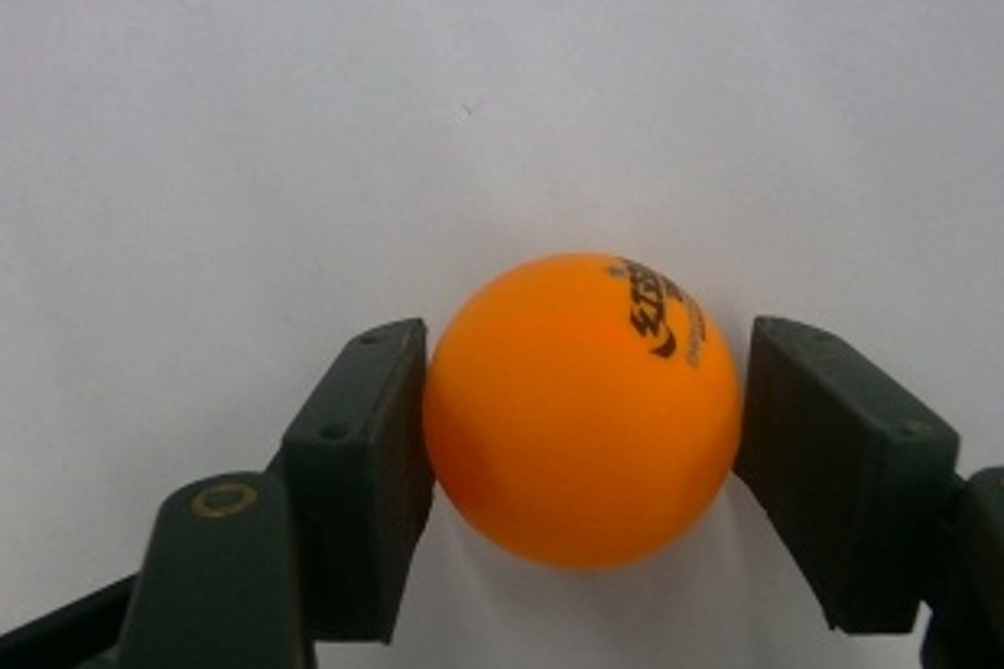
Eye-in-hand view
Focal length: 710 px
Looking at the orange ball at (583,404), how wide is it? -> Probably around 3.7 centimetres.
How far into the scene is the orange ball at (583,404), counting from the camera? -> 7.6 centimetres, roughly.
